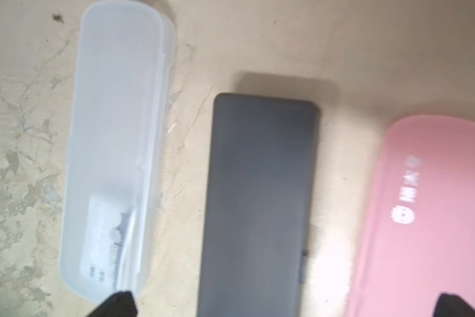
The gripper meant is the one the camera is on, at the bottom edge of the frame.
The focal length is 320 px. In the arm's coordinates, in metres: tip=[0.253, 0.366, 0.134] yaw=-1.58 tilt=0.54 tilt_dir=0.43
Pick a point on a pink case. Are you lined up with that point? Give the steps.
Pink case: pixel (446, 177)
Where the gripper would land: (329, 218)
Offset right in the image ~ 0.069 m
Offset up in the image ~ 0.031 m
Image right, in the arm's axes = (cos(yaw), sin(yaw)) = (cos(-1.58), sin(-1.58)) = (-0.009, -1.000)
Image up, in the arm's axes = (-sin(yaw), cos(yaw)) = (1.000, -0.009)
Move = offset right * image right + offset up * image up = 0.069 * (-0.009, -1.000) + 0.031 * (1.000, -0.009) = (0.030, -0.069) m
Goal = tip + move = (0.253, 0.366) + (0.030, -0.069) = (0.283, 0.297) m
Distance to move = sqrt(0.030**2 + (-0.069)**2) = 0.075 m
Lined up (within 0.02 m)? 0.075 >= 0.02, so no
